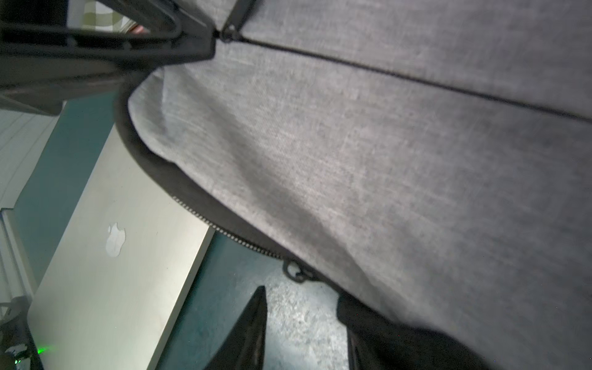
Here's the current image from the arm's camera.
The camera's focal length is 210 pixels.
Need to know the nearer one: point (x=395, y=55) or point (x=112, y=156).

point (x=395, y=55)

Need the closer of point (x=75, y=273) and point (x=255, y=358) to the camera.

point (x=255, y=358)

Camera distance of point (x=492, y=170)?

around 3 in

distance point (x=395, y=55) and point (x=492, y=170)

around 2 in

